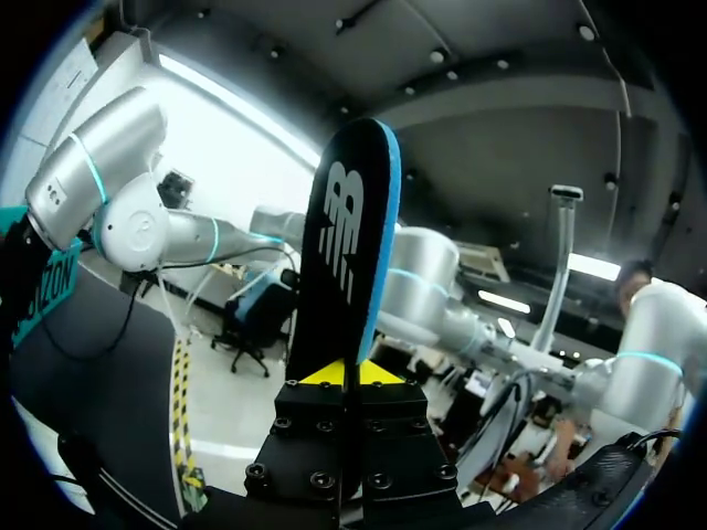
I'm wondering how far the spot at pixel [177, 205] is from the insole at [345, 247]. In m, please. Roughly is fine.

2.6

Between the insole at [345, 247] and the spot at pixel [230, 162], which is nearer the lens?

insole at [345, 247]

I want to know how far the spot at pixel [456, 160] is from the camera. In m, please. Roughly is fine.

2.6

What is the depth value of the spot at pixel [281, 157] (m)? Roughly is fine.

2.8

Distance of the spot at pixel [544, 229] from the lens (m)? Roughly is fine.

2.6

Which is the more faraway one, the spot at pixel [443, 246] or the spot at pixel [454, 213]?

spot at pixel [454, 213]

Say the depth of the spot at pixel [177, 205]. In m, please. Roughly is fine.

1.8

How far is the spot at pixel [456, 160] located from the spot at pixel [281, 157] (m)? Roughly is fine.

2.4

